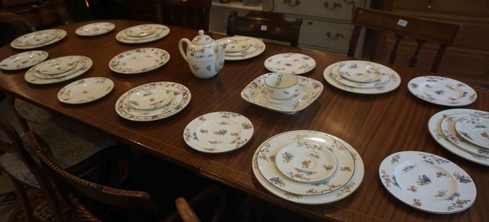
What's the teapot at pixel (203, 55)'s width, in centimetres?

16.5 centimetres

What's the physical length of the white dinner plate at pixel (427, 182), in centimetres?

23.6 centimetres

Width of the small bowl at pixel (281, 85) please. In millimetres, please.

99 millimetres

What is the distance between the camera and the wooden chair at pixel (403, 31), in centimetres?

141.0 centimetres

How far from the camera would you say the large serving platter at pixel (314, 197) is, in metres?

0.815 metres

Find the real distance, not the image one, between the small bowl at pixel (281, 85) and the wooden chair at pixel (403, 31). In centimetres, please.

61.2 centimetres

